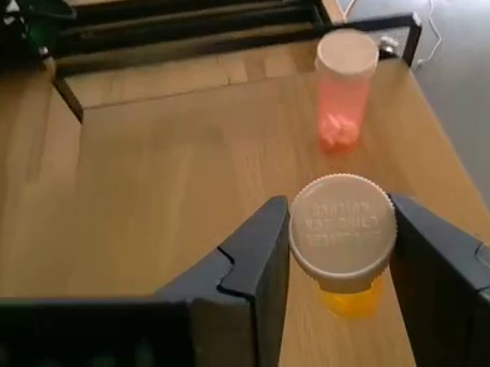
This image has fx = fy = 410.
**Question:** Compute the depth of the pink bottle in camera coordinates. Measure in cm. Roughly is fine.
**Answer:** Approx. 17 centimetres.

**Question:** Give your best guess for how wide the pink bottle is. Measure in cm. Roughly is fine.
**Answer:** Approx. 2 centimetres.

